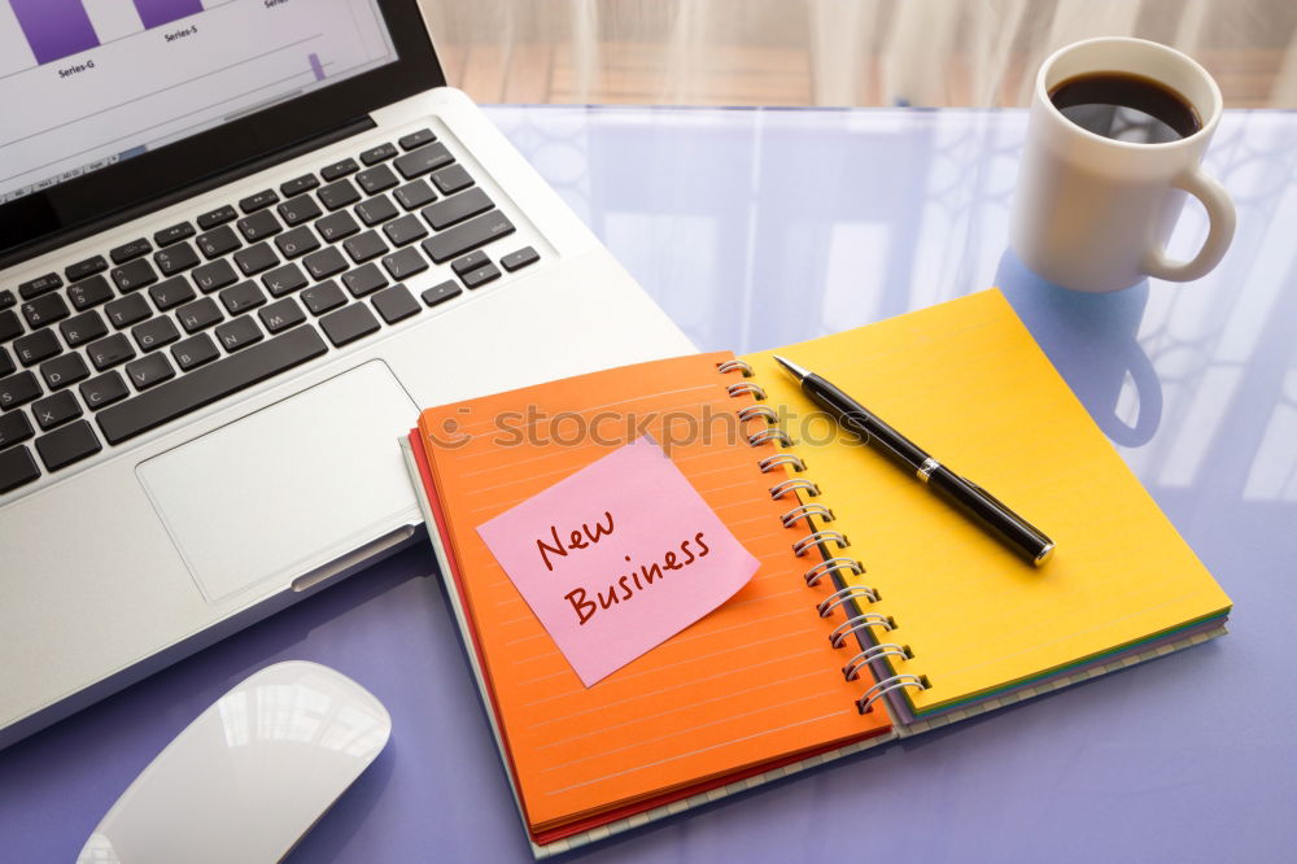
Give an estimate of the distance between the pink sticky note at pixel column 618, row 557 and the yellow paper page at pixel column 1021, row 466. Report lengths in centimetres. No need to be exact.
roughly 15 cm
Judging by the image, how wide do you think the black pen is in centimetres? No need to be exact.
roughly 1 cm
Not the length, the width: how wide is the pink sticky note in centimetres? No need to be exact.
roughly 7 cm
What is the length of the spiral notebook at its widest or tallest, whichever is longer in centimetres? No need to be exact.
roughly 25 cm
